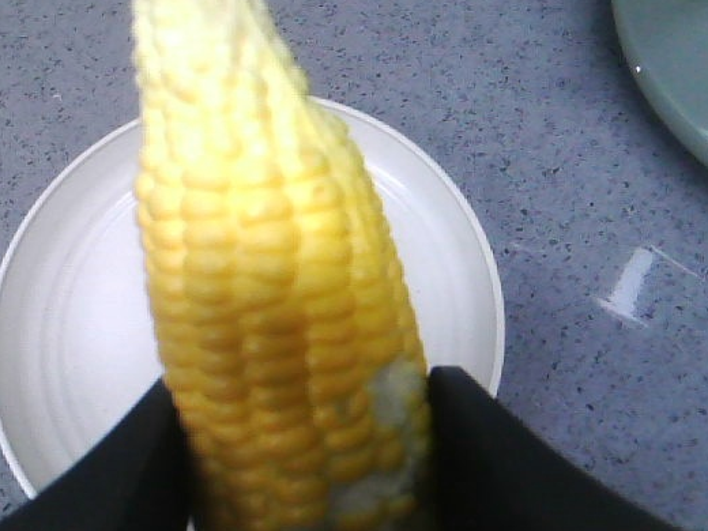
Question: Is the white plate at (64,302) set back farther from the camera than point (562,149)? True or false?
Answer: False.

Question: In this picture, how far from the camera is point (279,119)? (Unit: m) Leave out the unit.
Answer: 0.093

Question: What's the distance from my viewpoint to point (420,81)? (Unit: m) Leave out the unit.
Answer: 0.318

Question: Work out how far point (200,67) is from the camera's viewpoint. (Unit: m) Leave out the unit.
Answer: 0.091

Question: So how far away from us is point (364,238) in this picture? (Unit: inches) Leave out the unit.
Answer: 3.8

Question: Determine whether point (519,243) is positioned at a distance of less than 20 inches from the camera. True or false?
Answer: True.

